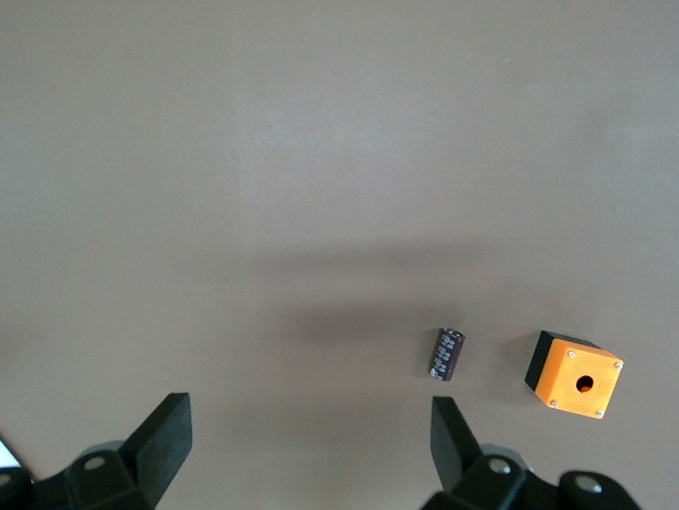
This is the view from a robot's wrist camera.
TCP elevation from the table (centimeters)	36.1
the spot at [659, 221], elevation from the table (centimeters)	0.0
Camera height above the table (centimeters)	51.3
